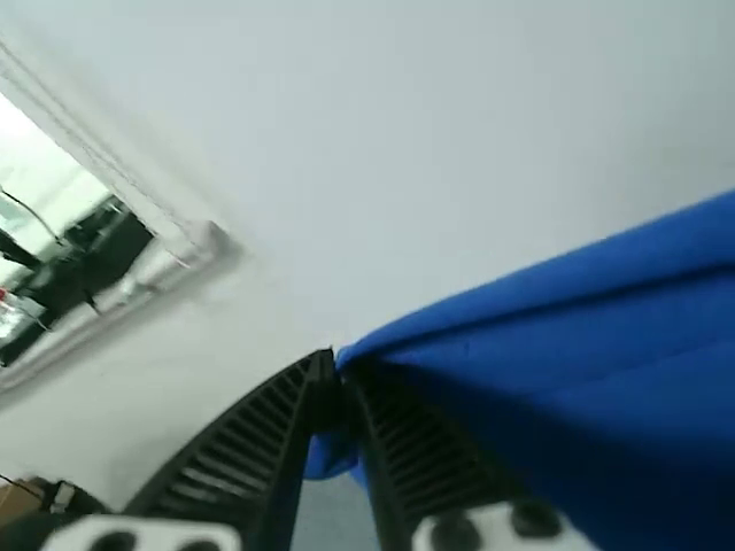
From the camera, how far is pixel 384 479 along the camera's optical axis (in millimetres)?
89

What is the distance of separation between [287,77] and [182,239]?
21.5cm

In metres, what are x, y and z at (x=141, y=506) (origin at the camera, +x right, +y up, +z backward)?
(-0.034, -0.035, -0.080)

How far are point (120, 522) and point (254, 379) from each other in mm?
697

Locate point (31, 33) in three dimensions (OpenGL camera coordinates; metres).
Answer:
(-0.305, 0.222, -0.471)

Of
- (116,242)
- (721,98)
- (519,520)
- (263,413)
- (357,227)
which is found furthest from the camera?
(116,242)

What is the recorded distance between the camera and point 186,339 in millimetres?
712

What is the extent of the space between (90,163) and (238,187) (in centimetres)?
14.4

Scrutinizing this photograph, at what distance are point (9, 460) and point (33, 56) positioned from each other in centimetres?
82.3

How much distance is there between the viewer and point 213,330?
0.695 m

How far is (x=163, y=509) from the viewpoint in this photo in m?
0.081

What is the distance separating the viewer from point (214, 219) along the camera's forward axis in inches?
22.95

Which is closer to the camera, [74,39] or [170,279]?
[74,39]

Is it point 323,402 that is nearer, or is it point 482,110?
point 323,402

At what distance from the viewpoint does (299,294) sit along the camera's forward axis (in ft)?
2.098

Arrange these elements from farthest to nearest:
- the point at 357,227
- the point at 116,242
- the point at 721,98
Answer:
the point at 116,242 → the point at 357,227 → the point at 721,98

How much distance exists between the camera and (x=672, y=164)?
1.609 ft

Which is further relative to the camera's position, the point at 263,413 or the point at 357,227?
the point at 357,227

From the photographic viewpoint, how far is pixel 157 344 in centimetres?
72.5

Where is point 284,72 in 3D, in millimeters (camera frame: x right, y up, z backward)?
(-75, 187, -476)

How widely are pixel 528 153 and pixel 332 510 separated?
421mm

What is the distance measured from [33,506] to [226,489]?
48.72 inches

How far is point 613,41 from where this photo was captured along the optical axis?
17.15 inches
